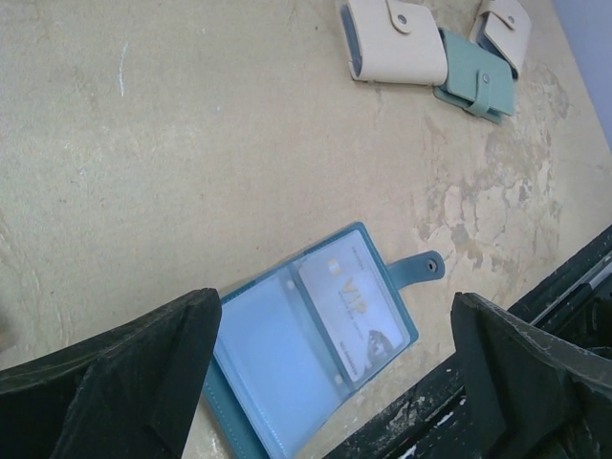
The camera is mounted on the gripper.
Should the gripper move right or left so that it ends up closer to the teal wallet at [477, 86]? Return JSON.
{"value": "right"}
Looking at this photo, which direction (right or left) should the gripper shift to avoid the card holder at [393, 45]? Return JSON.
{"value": "left"}
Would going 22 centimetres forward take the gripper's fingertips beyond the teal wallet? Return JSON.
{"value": false}
